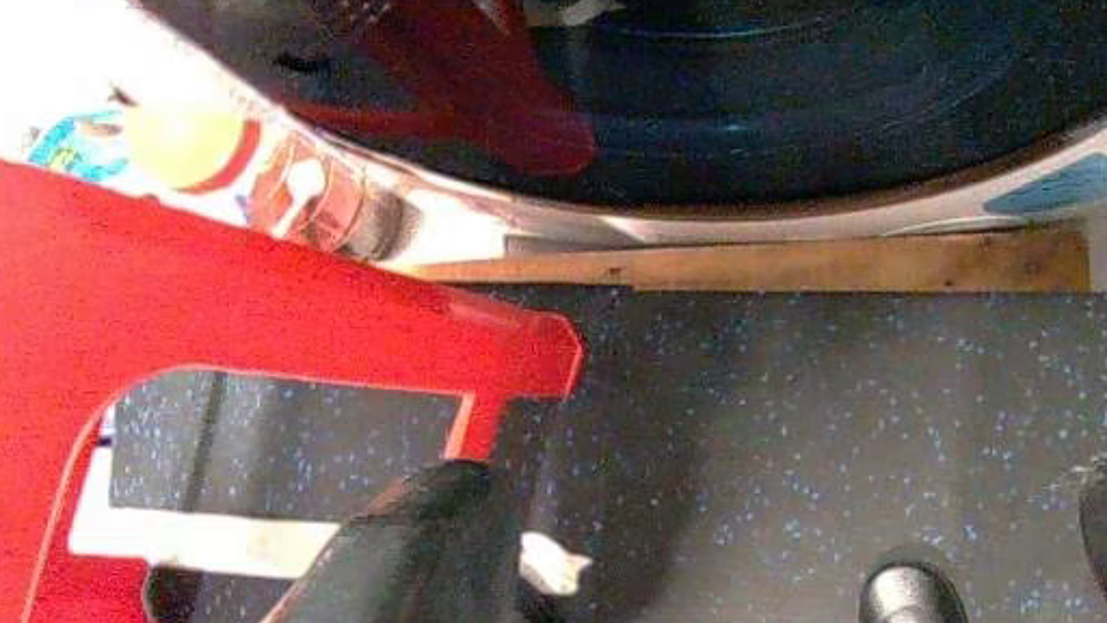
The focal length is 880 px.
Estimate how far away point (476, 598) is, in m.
0.083
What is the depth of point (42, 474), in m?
0.316
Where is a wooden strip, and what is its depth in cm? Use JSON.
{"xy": [1023, 260], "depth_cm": 65.9}
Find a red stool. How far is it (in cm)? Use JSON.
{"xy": [102, 288], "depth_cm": 32.3}
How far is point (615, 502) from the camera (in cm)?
66.3
